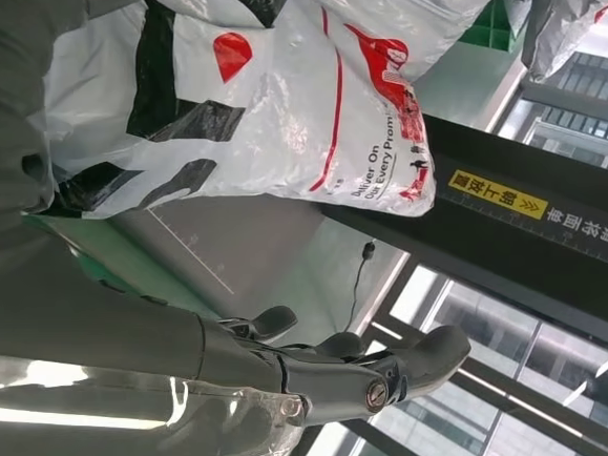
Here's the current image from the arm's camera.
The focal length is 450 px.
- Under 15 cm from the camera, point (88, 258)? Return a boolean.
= False
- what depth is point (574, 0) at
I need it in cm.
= 28.4
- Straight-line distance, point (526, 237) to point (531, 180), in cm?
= 5.0
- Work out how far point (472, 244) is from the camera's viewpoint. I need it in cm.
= 32.5
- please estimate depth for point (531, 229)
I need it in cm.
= 31.5
